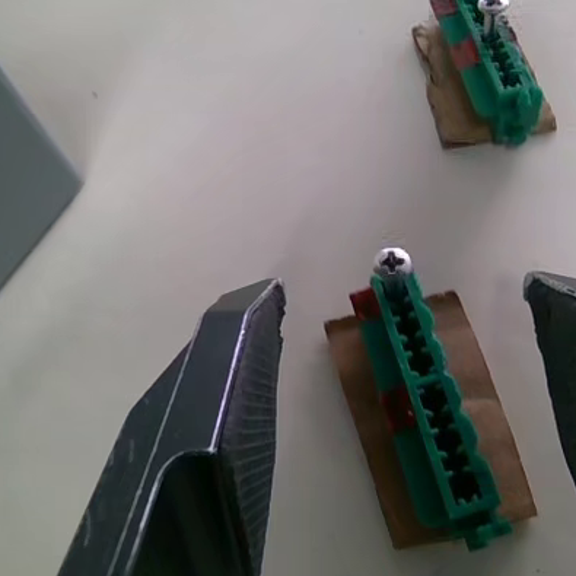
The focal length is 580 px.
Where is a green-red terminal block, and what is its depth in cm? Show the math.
Pixel: (449, 480)
Endpoints: (378, 276), (474, 549)
Apparent span = √((474 - 378)² + (549 - 276)²) = 289 px
Physical span ≈ 4.5 cm
Depth = focal length · physical span / apparent span = 580 · 4.5 / 289 = 9.0 cm
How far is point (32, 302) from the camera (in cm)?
12.2
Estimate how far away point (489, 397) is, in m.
0.097
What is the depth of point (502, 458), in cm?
9.2
